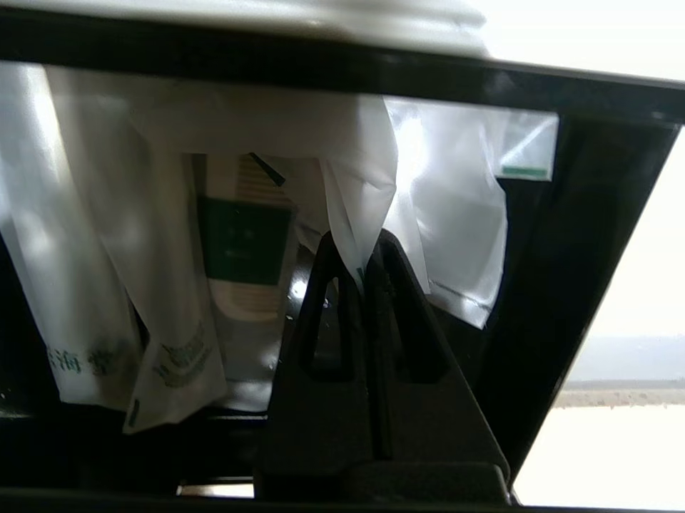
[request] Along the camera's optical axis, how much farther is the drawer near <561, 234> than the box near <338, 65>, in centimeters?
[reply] 6 centimetres
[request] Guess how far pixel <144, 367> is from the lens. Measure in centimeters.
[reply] 15 centimetres
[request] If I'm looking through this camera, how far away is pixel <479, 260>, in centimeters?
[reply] 15 centimetres
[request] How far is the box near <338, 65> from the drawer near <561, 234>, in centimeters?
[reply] 10 centimetres
